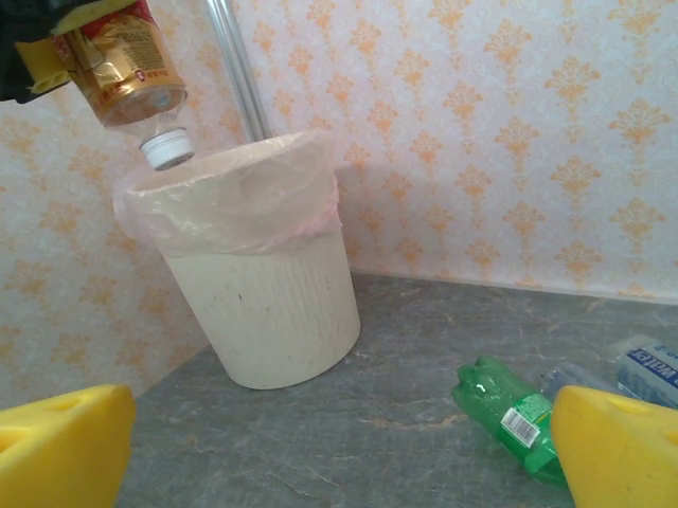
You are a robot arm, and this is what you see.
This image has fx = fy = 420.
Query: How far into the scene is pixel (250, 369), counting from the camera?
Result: 55.3 cm
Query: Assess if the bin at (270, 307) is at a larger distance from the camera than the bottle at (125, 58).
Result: yes
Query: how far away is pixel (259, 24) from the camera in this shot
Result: 76.1 cm
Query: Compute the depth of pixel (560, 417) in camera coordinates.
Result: 9.1 cm
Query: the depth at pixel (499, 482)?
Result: 36.2 cm
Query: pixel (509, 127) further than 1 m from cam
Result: no
